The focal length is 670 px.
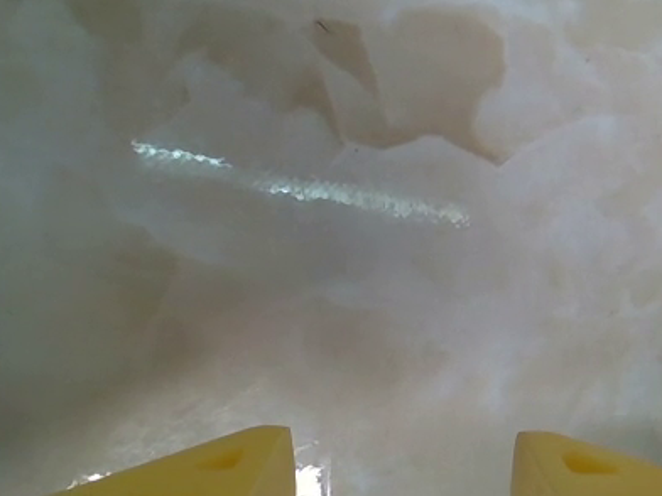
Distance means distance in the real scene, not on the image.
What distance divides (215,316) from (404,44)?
5.7 centimetres

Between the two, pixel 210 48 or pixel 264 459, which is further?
pixel 210 48

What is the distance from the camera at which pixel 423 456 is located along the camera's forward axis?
0.446 ft

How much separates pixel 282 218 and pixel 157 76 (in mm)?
30

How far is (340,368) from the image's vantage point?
125mm

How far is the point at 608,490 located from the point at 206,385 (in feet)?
0.22

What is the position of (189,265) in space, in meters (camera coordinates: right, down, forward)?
(-0.022, 0.003, 0.110)

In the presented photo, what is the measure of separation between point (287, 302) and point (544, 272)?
57mm

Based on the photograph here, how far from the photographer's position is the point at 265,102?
0.11 m

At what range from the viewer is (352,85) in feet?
0.38

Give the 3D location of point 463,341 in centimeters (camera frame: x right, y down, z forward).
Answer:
(2.7, 1.9, 13.4)

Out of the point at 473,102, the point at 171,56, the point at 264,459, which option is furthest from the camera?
the point at 473,102

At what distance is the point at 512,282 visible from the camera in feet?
0.45

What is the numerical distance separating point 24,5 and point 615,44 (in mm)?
111

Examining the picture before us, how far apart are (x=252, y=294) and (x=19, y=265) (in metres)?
0.04

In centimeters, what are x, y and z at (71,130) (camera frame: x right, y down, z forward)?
(-3.7, -1.7, 9.9)

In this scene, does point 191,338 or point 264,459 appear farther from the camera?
point 191,338

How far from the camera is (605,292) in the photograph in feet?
0.48

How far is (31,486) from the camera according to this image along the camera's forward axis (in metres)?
0.11

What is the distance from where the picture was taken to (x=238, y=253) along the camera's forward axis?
113mm

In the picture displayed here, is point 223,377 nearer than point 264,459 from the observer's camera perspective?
No

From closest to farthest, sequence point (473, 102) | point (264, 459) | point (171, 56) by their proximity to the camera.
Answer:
point (264, 459), point (171, 56), point (473, 102)

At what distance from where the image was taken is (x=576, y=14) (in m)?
0.13
